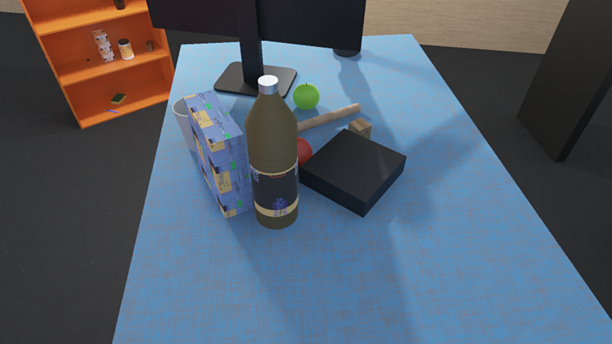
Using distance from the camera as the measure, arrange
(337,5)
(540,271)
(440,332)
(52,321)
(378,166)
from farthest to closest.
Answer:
(52,321), (337,5), (378,166), (540,271), (440,332)

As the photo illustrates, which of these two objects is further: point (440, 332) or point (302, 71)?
point (302, 71)

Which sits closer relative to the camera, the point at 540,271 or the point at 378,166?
the point at 540,271

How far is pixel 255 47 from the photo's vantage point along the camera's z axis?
3.559 ft

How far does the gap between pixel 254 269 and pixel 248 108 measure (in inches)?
20.19

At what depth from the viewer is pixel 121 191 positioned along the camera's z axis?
2.147 metres

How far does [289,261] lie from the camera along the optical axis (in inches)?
29.12

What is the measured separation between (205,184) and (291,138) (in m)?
0.314

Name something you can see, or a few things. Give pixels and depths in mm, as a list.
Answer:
- box (352, 171): 844 mm
- monitor (263, 25): 1064 mm
- cube (360, 127): 966 mm

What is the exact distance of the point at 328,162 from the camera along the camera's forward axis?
86.4cm

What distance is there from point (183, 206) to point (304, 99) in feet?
1.375

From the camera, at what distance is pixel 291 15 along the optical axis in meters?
1.027

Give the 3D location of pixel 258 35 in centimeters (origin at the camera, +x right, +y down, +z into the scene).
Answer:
(-12.7, -36.5, 106.3)

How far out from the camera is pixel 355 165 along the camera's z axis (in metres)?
0.858

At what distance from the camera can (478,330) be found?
2.124ft

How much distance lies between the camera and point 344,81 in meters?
1.197

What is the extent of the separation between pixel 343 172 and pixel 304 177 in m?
0.087

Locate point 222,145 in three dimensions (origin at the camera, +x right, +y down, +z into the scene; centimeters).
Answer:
(-14.4, -4.7, 68.8)
